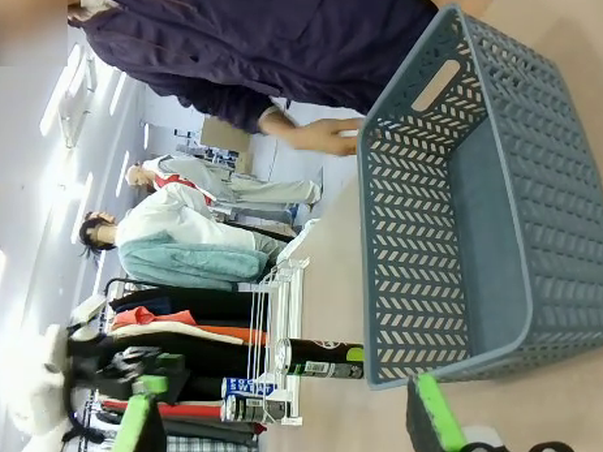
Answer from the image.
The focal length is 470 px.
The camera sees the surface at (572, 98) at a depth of 0.460 meters.
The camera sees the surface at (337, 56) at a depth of 0.734 meters.
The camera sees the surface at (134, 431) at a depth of 0.111 meters.
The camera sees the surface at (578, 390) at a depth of 0.382 meters.
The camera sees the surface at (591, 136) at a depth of 0.423 meters.
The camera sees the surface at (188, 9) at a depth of 0.693 meters.
